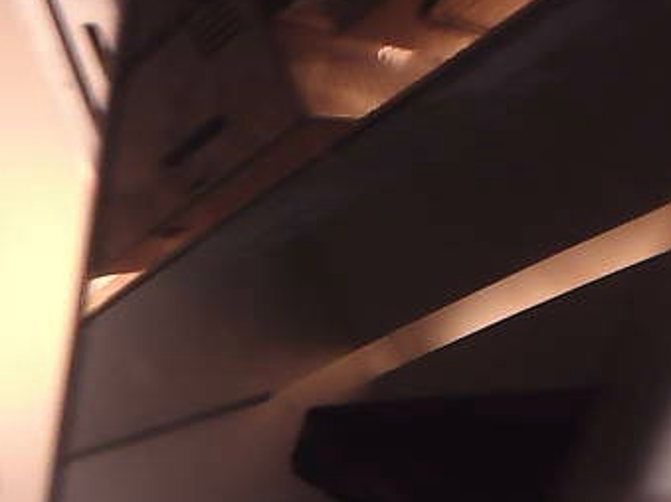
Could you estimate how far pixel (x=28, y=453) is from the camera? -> 22.4 centimetres.
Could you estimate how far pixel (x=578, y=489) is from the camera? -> 9.3 centimetres.
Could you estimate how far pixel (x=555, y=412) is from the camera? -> 9.1 centimetres.
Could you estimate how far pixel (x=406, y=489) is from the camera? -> 10.7 centimetres.
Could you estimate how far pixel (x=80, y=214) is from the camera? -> 15.6 centimetres.
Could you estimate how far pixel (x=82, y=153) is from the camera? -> 15.2 centimetres.
